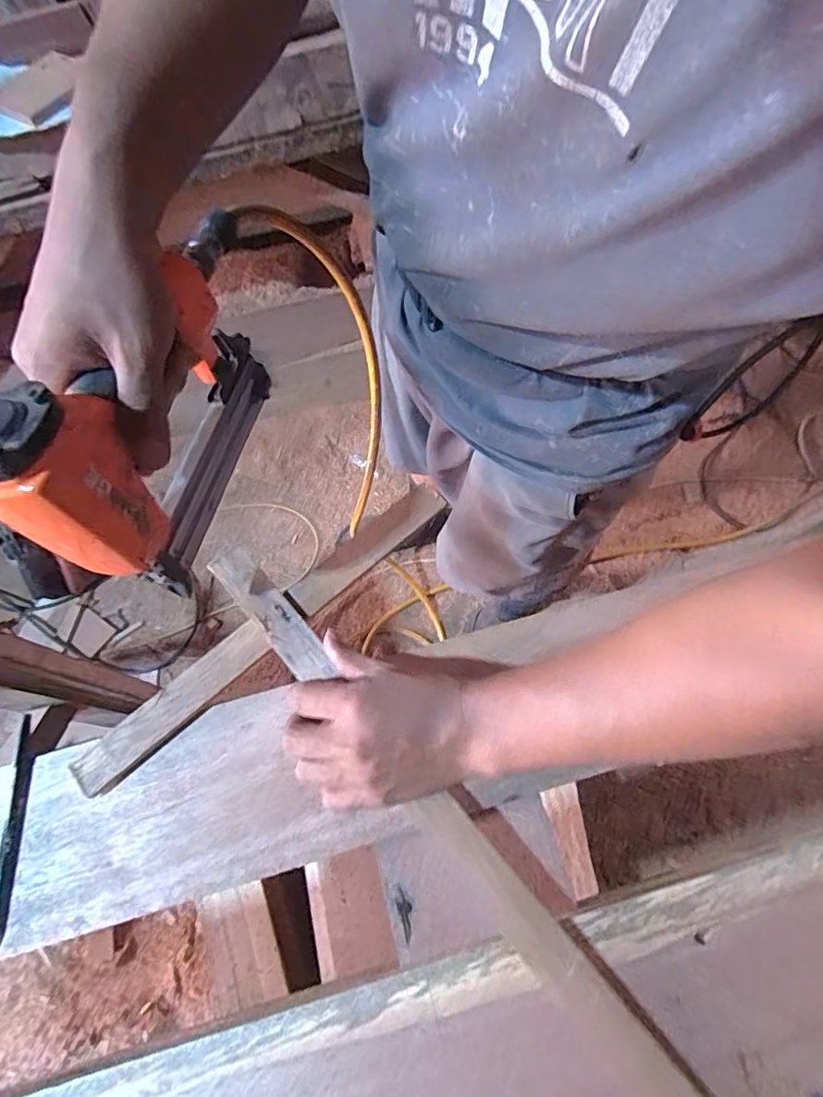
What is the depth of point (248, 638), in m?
0.431
